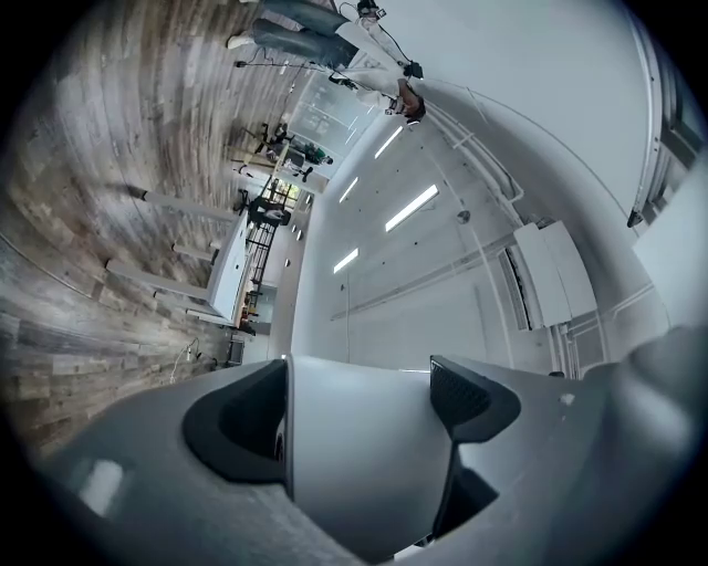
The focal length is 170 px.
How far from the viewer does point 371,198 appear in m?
5.263

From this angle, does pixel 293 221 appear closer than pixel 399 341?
No

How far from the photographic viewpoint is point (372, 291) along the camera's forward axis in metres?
3.855

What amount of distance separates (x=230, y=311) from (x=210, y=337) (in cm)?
323.8

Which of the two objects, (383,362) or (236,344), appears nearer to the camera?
(383,362)

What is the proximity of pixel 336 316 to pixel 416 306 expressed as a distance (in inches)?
105.35

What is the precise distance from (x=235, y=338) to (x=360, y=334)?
246.10 inches

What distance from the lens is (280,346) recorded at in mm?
6777

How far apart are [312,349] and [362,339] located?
5.321ft

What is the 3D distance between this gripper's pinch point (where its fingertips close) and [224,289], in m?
0.955

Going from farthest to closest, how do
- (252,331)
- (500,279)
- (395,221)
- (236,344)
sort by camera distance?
(236,344) → (252,331) → (395,221) → (500,279)

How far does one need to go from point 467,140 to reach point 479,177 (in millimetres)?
840

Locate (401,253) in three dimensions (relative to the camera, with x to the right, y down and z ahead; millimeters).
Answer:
(936, -547, 3378)

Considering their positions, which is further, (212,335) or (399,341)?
(212,335)

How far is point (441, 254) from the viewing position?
2.529 meters

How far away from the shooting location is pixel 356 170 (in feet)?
17.755

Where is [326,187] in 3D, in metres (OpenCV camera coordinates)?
(-1.158, -3.692, 6.090)

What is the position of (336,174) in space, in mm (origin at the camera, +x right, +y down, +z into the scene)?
(-709, -3924, 5547)

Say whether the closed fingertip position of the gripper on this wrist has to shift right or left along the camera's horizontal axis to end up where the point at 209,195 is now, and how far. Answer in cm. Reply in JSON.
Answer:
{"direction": "left", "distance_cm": 165.3}

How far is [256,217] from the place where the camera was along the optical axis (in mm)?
2767

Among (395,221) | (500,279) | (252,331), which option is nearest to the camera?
(500,279)

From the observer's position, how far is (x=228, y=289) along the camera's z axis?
34.21 inches

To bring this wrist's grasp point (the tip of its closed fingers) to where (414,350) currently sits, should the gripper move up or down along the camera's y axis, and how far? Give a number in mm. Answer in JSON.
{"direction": "down", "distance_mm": 1053}

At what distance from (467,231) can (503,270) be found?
1179mm

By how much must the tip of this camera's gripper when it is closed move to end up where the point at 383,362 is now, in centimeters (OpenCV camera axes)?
(49.1, 145.3, 273.6)

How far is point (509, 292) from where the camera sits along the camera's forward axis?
3.984 ft

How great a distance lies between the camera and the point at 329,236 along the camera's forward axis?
19.602ft
